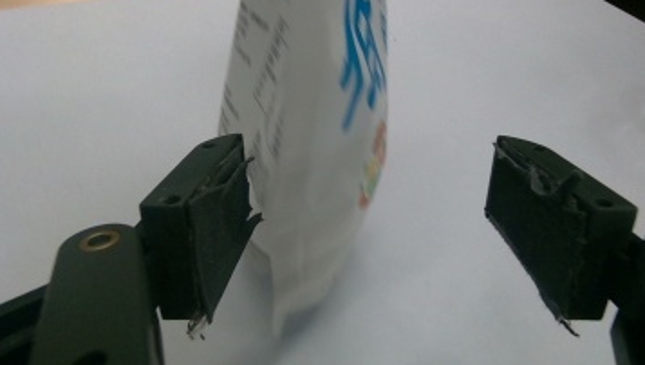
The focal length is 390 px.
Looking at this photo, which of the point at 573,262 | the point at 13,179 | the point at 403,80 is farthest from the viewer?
the point at 403,80

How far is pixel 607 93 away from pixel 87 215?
40.1 cm

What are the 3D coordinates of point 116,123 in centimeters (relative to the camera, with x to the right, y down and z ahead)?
(-11.2, -3.2, 21.9)

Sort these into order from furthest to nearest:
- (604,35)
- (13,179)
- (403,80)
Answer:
(604,35) → (403,80) → (13,179)

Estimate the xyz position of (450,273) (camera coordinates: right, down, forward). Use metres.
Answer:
(0.064, 0.045, 0.192)

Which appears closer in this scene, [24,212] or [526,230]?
[526,230]

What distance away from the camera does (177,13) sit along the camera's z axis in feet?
0.97

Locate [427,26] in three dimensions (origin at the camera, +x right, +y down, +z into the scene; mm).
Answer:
(97, -144, 352)

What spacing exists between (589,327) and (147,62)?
0.964 feet

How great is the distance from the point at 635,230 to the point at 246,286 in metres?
0.23

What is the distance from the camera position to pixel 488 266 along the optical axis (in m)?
0.20

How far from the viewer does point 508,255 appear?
205mm

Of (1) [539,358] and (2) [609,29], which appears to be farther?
(2) [609,29]

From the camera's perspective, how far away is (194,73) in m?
0.26

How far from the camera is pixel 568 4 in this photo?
448mm

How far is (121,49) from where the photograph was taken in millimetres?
260

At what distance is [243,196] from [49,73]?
206mm

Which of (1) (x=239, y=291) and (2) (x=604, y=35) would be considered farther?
(2) (x=604, y=35)

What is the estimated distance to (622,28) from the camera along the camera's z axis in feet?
1.42

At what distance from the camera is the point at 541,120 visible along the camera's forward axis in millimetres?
288

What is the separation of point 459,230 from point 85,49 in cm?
25.5

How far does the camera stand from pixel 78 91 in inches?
9.05
